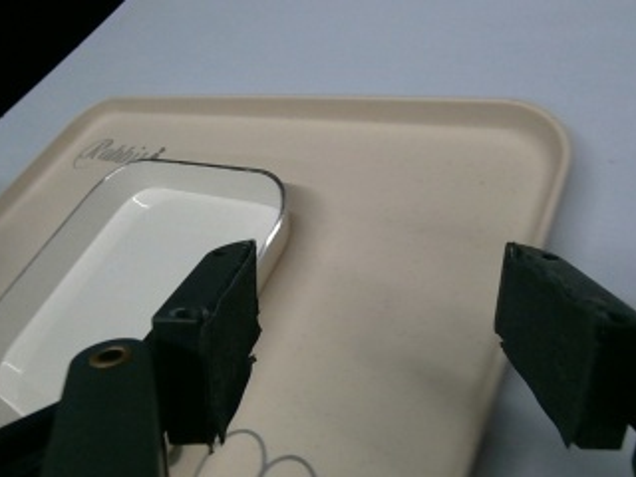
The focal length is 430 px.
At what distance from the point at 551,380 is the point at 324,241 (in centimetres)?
12.5

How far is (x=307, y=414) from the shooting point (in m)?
0.150

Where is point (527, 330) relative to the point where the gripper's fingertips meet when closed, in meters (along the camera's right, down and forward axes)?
(0.029, 0.012, -0.027)

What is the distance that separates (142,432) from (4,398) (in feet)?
0.739

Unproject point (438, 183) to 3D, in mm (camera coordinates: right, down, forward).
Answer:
(52, -23, 184)

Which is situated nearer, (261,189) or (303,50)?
(261,189)

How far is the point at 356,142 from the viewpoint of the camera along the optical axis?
8.69 inches

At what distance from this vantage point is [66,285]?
0.256 meters

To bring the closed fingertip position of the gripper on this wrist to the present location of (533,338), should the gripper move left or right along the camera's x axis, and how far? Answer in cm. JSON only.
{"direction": "right", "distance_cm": 2.9}

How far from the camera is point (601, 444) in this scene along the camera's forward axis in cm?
6.9

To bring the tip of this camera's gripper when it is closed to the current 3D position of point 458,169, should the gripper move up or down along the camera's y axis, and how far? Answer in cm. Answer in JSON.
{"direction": "up", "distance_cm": 3.6}

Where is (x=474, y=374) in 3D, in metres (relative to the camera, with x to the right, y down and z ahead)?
(0.049, 0.043, 0.133)

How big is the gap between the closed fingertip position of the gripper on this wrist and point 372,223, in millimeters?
77

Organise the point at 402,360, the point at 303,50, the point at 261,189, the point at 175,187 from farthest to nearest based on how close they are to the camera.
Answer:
the point at 303,50
the point at 175,187
the point at 261,189
the point at 402,360

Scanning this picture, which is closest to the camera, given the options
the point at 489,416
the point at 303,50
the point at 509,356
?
the point at 509,356

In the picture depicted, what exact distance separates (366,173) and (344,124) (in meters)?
0.042

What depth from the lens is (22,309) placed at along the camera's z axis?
0.257 meters

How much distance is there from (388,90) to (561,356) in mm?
198

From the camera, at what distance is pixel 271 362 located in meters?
0.168

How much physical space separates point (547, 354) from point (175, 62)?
401mm

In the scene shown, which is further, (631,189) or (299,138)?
(299,138)

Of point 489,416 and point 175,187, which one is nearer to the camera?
point 489,416

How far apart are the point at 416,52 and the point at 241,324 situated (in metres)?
0.224

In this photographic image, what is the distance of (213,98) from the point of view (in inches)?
11.50

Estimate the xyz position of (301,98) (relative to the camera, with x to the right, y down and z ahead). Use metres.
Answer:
(-0.009, -0.080, 0.246)

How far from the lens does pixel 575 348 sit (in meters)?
0.070

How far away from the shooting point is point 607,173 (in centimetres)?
15.8
